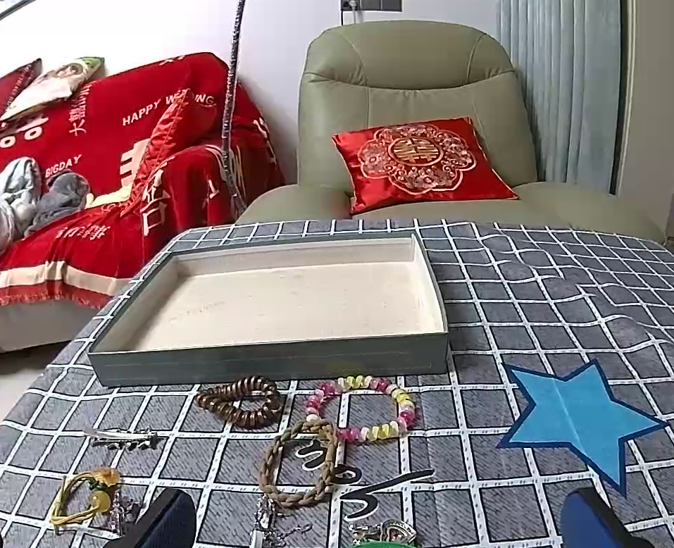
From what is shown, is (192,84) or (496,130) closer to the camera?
(496,130)

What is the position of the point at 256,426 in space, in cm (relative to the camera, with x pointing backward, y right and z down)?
(-27.4, -5.5, 10.0)

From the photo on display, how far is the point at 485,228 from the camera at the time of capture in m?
0.576

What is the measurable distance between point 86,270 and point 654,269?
4.187 feet

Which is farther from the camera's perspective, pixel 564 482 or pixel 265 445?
pixel 265 445

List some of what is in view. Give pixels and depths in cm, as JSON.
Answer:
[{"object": "tray", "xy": [267, 356], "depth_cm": 30.5}]

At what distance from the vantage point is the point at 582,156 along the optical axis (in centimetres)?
116.5

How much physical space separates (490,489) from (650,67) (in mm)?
1413

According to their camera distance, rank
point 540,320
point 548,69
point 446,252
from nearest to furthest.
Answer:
point 540,320 < point 446,252 < point 548,69

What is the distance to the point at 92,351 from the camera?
1.061 feet

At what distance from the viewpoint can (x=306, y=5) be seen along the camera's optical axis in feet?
5.342

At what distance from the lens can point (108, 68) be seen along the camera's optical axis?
66.07 inches

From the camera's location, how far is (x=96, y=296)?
3.623ft

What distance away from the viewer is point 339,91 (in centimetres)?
135.1

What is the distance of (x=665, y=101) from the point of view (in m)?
1.024

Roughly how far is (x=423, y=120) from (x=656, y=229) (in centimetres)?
76.9

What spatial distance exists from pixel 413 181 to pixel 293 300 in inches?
27.99

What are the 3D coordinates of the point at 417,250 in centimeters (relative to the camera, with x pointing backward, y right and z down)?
(-47.2, 8.7, -2.7)
